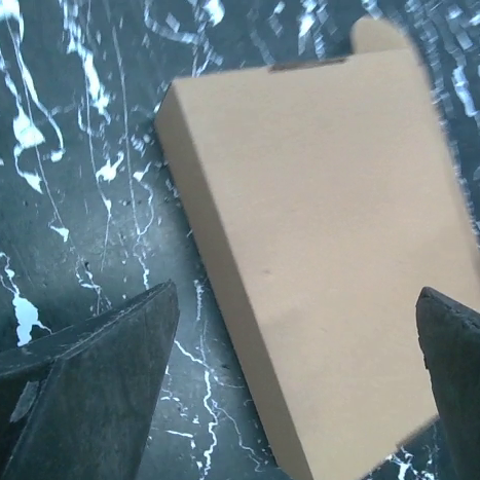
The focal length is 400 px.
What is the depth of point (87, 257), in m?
0.246
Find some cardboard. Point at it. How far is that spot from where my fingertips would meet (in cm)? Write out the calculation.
Where the fingertips would meet: at (294, 296), depth: about 14.9 cm
Cardboard: at (312, 170), depth: about 25.2 cm
Forward = object depth - fingertip depth = 25.2 - 14.9 = 10.3 cm
Right of the fingertips: about 1.0 cm
Down from the fingertips: about -6.6 cm
Distance = sqrt(forward^2 + right^2 + down^2) = sqrt(10.3^2 + 1.0^2 + (-6.6)^2) = 12.3 cm
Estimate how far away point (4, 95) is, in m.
0.233
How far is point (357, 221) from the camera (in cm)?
26.4
